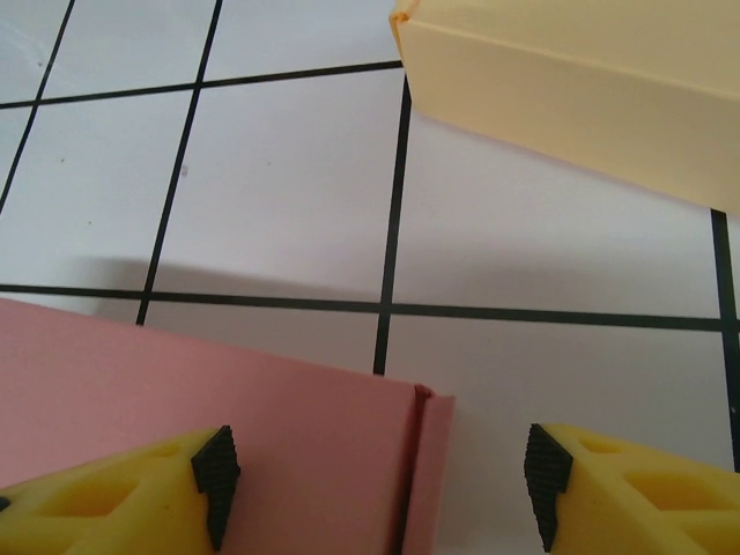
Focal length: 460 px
In the comparison between the point at (324,264) and the point at (78,394), the closer to the camera is the point at (78,394).
Depth-wise, of the point at (352,272) and the point at (53,128), the nearer is the point at (352,272).
The point at (519,438) lies at roughly 13.3 cm from the camera.
The point at (189,23) is at a depth of 22.3 cm.
